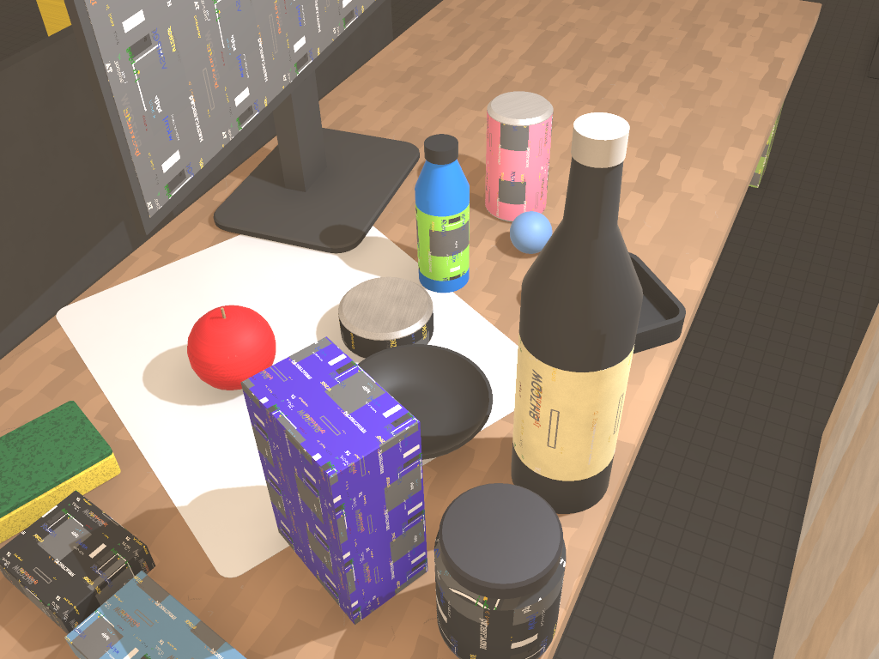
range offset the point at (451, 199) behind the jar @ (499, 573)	0.271 meters
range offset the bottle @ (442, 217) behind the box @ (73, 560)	0.184 meters
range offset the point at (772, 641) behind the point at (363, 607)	0.944 meters
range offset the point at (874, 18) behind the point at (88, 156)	2.354 meters
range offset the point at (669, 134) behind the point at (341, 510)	0.551 meters
